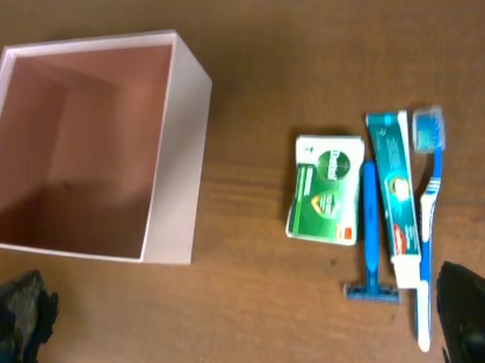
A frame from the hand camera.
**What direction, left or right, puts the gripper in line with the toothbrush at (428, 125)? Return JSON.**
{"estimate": "right"}

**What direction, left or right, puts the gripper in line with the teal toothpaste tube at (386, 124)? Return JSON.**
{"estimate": "right"}

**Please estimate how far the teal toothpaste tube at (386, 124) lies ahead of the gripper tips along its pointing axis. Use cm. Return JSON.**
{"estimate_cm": 23.7}

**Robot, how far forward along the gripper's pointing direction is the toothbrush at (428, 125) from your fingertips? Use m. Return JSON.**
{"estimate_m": 0.223}

